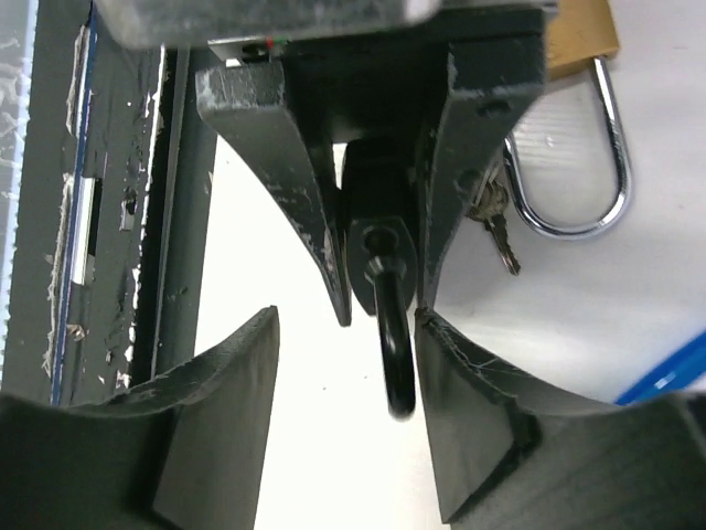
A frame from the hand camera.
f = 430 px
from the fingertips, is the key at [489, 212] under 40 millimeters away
Nope.
